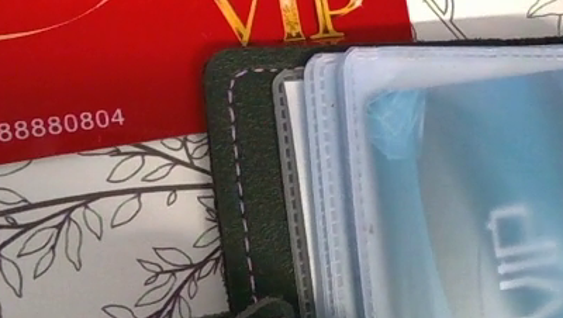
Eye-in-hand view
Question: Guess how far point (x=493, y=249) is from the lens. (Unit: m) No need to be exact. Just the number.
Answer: 0.10

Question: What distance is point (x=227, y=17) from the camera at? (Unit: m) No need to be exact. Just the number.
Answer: 0.10

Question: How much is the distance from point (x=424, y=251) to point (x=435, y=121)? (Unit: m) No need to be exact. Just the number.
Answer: 0.02

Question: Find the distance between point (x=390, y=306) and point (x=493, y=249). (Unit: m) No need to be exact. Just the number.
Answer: 0.02

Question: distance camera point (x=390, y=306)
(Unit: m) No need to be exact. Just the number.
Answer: 0.10

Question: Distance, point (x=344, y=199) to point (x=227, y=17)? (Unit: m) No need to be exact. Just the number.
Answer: 0.04

